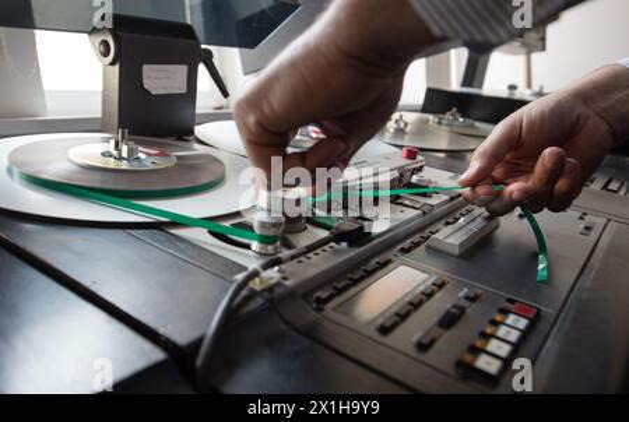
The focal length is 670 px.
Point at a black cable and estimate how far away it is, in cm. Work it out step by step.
Position in the image: (243, 282)
Opposite edges: (194, 362), (354, 221)
Apparent size = √((354 − 194)² + (362 − 221)²) = 213 px
Real size ≈ 14.4 cm
Depth = focal length × real size / apparent size = 670 × 14.4 / 213 = 45.3 cm
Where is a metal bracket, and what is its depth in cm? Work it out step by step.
Position in the image: (133, 76)
Opposite edges: (132, 17), (169, 136)
Apparent size = √((169 − 132)² + (136 − 17)²) = 125 px
Real size ≈ 15.7 cm
Depth = focal length × real size / apparent size = 670 × 15.7 / 125 = 84.2 cm
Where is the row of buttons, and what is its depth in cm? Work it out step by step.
Position in the image: (498, 343)
Opposite edges: (468, 375), (530, 306)
Apparent size = √((530 − 468)² + (375 − 306)²) = 93 px
Real size ≈ 6.5 cm
Depth = focal length × real size / apparent size = 670 × 6.5 / 93 = 46.8 cm
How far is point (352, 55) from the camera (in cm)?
44.6
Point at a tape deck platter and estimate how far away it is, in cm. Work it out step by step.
Position in the image: (435, 132)
Opposite edges: (382, 130), (489, 133)
Apparent size = √((489 − 382)² + (133 − 130)²) = 107 px
Real size ≈ 19.5 cm
Depth = focal length × real size / apparent size = 670 × 19.5 / 107 = 122.1 cm
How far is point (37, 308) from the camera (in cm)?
46.2
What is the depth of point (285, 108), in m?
0.486
